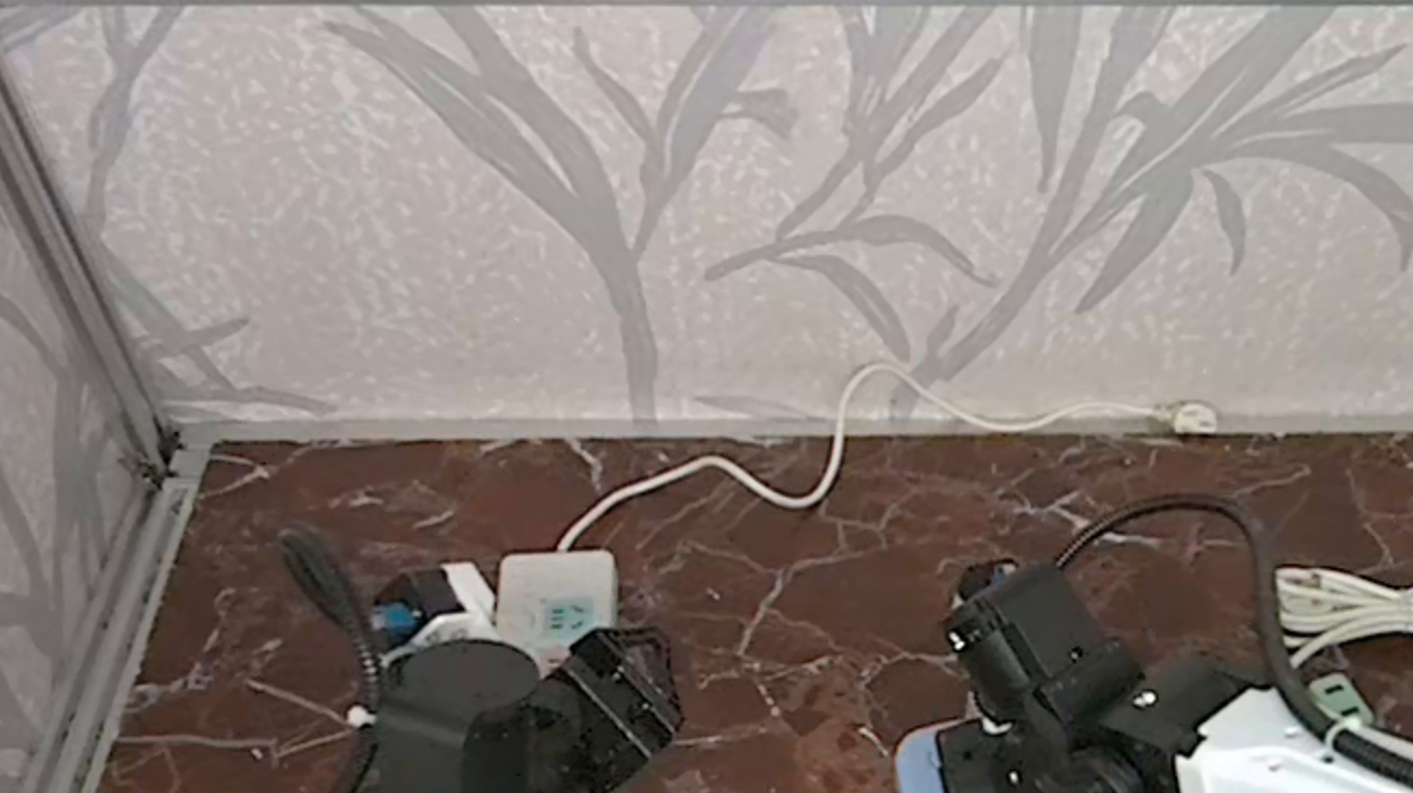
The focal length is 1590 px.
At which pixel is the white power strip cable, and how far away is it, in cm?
(1189, 420), 125.9 cm
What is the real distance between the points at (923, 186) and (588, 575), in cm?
36.5
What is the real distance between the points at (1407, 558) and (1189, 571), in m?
0.166
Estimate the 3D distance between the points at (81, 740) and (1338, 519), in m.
0.925
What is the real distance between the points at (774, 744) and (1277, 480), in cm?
45.5
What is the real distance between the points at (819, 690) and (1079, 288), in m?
0.370
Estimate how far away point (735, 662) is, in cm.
111.2
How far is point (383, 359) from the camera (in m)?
1.237
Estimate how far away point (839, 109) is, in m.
1.076
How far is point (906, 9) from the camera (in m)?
1.020
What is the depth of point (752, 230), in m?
1.154
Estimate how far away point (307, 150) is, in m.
1.091
